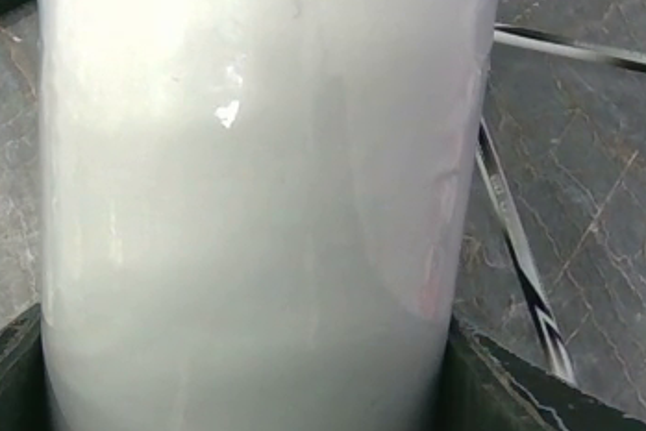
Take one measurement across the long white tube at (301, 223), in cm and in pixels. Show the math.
True span ≈ 5.7 cm
Edges: (43, 223), (461, 223)
Span in pixels = 461 - 43 = 418 px
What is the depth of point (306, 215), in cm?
9.5
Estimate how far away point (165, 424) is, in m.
0.10
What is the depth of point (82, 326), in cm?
10.6
